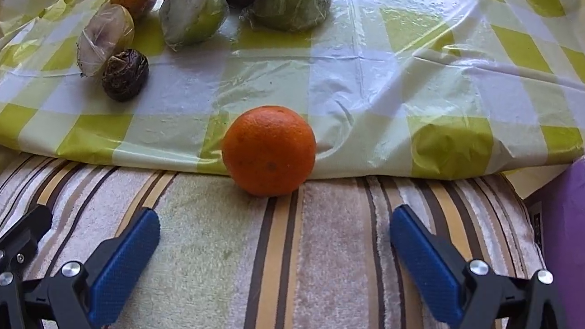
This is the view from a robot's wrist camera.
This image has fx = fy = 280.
> The striped cloth located at (275, 308) is how far from the camera?
Options: 3.6 in | 1.1 in | 0.6 in | 2.0 in
3.6 in
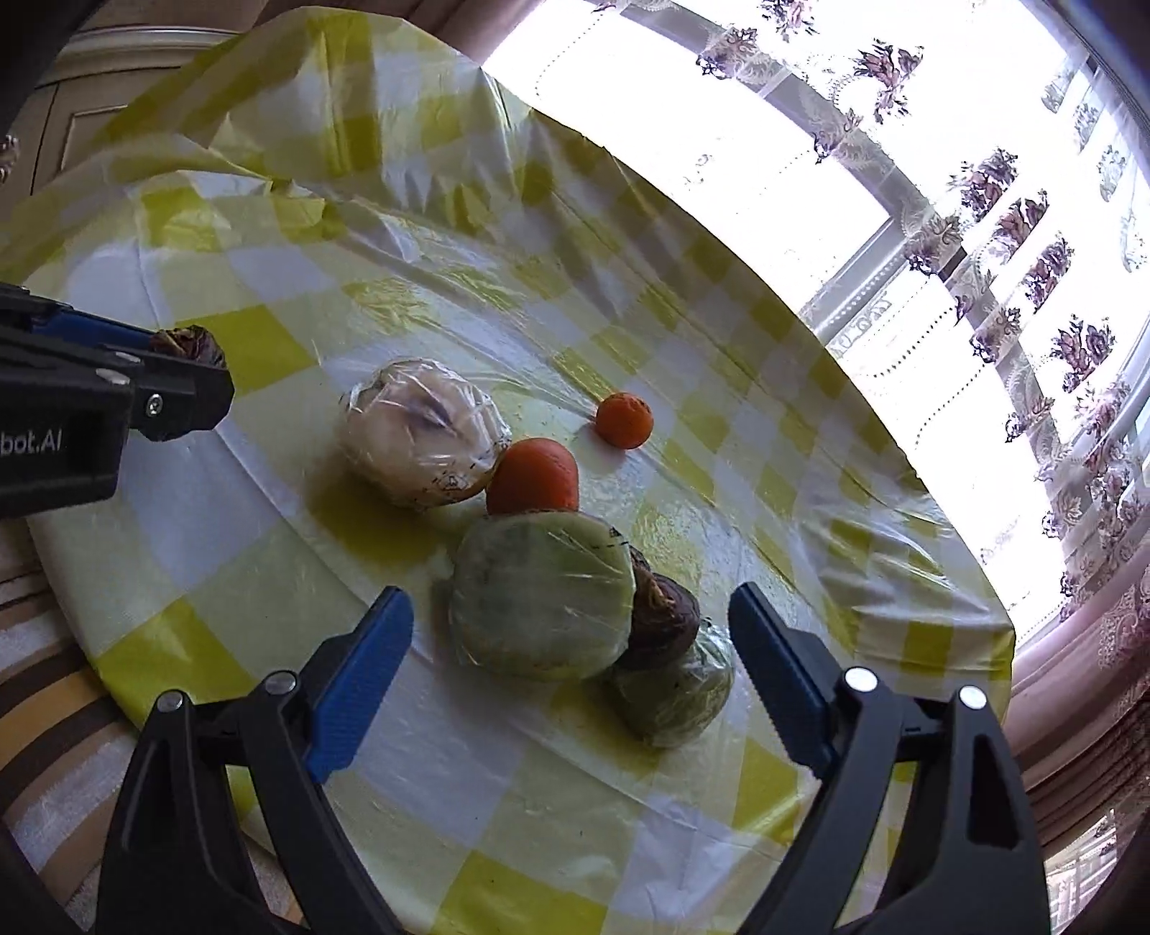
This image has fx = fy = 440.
> The cling-wrapped green cut fruit located at (540, 585) is how far from the camera?
Options: 9.8 in | 5.4 in
5.4 in
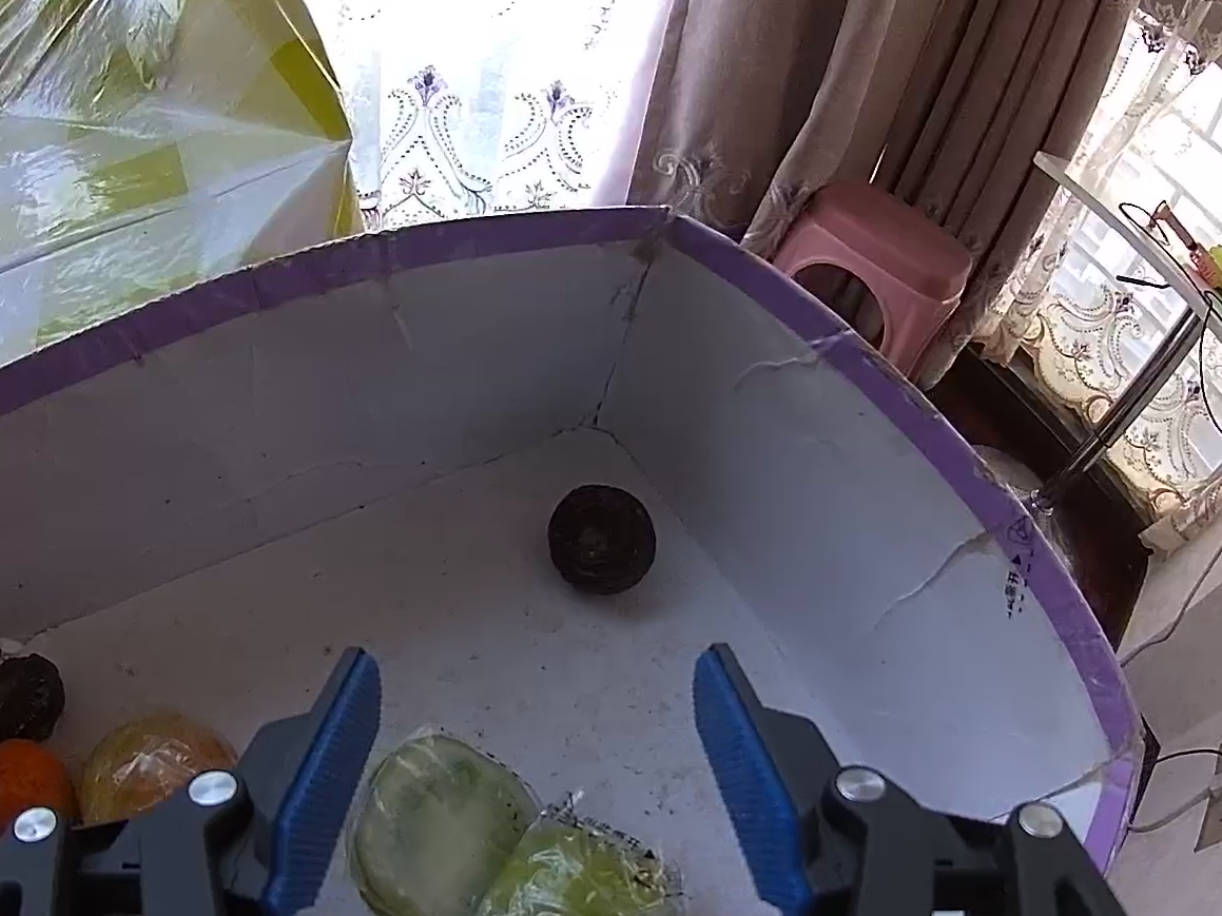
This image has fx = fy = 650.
> The dark fruit located at (603, 541) is how far from the camera?
Options: 4.2 in | 9.2 in
9.2 in
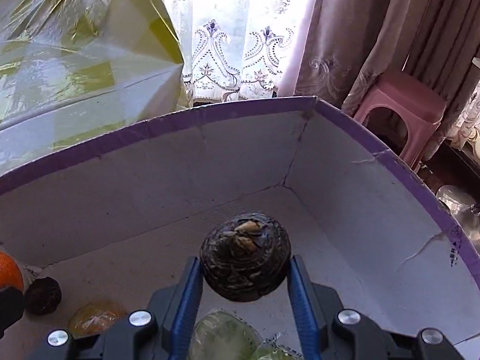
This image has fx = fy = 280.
> The pink stool is how far from the camera?
Options: 117.4 in | 32.2 in | 16.9 in | 61.5 in
32.2 in
